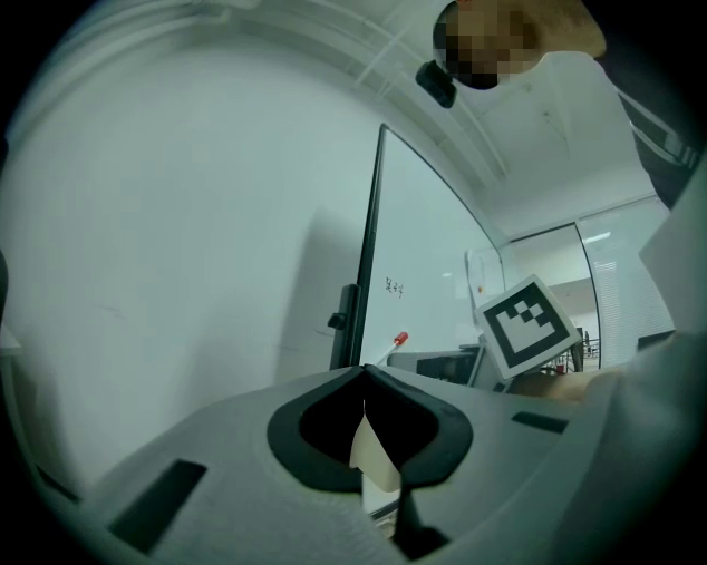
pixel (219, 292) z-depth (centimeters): 40.8
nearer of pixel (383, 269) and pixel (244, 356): pixel (383, 269)
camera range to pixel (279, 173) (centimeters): 57.0
